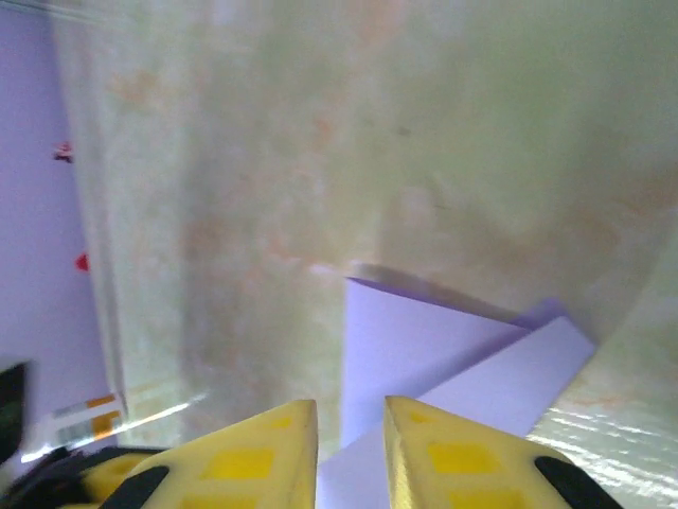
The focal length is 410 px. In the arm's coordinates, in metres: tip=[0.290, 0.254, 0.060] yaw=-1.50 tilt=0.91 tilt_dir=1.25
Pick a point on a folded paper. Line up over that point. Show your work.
Folded paper: at (424, 350)
Spot straight below the gripper: (468, 362)
Gap right in the picture: about -0.019 m
Gap up in the picture: about -0.004 m
Picture right, in the arm's axes = (cos(yaw), sin(yaw)) = (cos(-1.50), sin(-1.50)) = (0.071, -0.997)
Picture up, in the arm's axes = (-sin(yaw), cos(yaw)) = (0.997, 0.071)
Move = gap right * picture right + gap up * picture up = -0.019 * (0.071, -0.997) + (-0.004) * (0.997, 0.071) = (-0.005, 0.019) m
Target = tip + move = (0.290, 0.254) + (-0.005, 0.019) = (0.285, 0.273) m
Distance to move = sqrt((-0.005)^2 + 0.019^2) = 0.01965 m
Lined up already (within 0.02 m)? 0.01965 < 0.02, so yes
